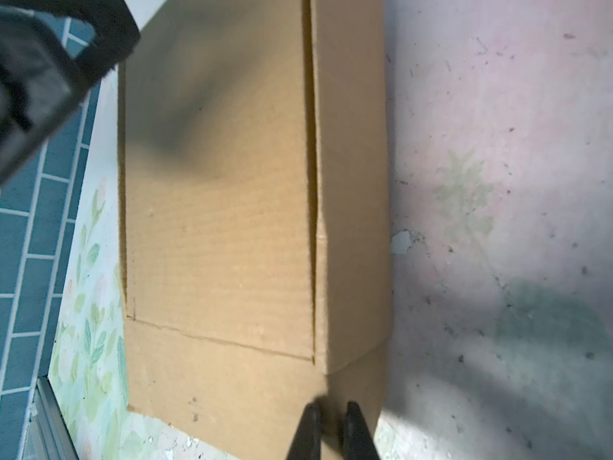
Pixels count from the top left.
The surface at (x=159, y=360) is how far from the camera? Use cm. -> 15.4 cm
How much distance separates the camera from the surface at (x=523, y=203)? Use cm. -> 10.1 cm
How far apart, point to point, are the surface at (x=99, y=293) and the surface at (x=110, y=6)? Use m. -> 0.371 m
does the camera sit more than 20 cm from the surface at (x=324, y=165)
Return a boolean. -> false
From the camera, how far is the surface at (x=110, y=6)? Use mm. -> 114 mm
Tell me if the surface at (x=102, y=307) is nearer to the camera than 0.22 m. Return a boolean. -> false
